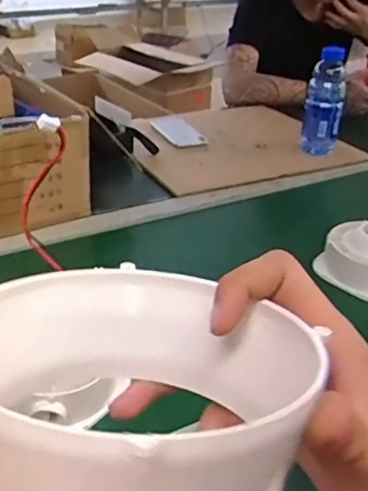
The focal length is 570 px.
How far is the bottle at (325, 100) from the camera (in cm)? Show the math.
Endpoints: (334, 45), (315, 156)
True size ≈ 22.3 cm
Apparent size = √((334 - 315)² + (156 - 45)²) = 113 px
Depth = focal length · true size / apparent size = 570 · 22.3 / 113 = 112.5 cm
